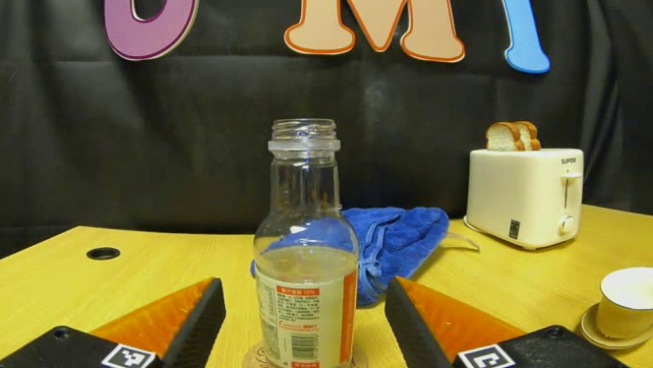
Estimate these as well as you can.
Q1. Estimate the distance between the camera and the worktop at 72,279. I need it in centimetres. No need to be exact. Leave out the unit.
A1. 27

Q2. Estimate the distance between the camera and the spot at 83,26. I need it in centimetres. No need to be exact. Leave out the unit.
A2. 36

Q3. Estimate the distance between the camera and the spot at 244,285. I need it in centimetres. No need to be exact. Leave out the unit.
A3. 33

Q4. Estimate the distance between the camera and the spot at 423,282. I need it in centimetres. No need to be exact. Leave out the unit.
A4. 33

